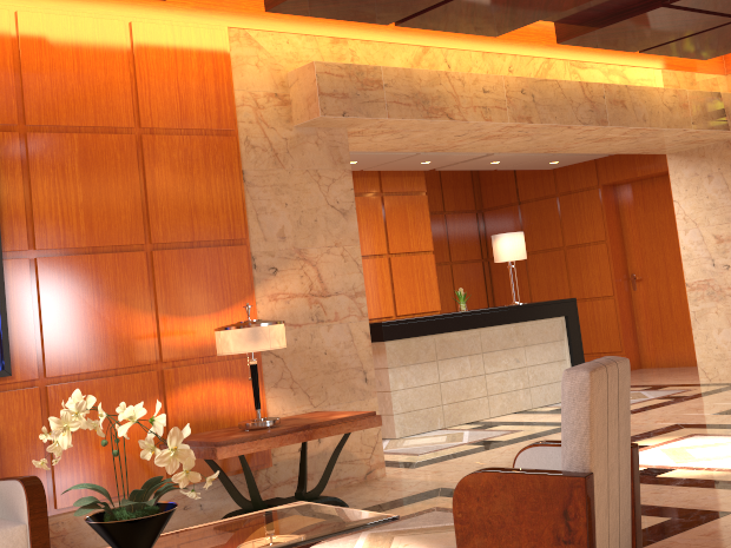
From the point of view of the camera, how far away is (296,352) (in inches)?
307

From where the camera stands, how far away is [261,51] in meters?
7.84

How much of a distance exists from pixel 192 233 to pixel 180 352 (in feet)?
2.71

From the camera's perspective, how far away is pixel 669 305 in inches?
578

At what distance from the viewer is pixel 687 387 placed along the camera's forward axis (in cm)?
1195

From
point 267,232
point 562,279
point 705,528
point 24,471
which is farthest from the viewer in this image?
point 562,279

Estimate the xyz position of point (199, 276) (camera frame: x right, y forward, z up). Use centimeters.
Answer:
(-115, 729, -1)

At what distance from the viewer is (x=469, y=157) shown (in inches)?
485

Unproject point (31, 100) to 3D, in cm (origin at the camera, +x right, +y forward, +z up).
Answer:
(-214, 665, 111)

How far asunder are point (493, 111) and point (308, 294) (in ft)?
7.75

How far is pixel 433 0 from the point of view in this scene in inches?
272

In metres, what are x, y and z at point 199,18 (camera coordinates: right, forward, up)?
(-1.21, 7.51, 1.86)

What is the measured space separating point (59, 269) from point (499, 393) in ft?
19.2

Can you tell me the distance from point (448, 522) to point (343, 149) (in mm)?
3257

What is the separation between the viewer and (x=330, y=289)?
803cm

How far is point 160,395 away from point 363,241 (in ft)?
21.1

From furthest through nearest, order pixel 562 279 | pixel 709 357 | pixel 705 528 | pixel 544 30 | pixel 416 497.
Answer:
1. pixel 562 279
2. pixel 709 357
3. pixel 544 30
4. pixel 416 497
5. pixel 705 528

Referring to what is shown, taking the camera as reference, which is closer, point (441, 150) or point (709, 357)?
point (441, 150)

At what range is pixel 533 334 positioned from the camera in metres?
11.7

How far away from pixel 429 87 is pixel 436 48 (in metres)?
0.75

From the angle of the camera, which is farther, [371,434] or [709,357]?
[709,357]

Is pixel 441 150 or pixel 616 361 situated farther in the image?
pixel 441 150

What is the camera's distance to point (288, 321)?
776 centimetres
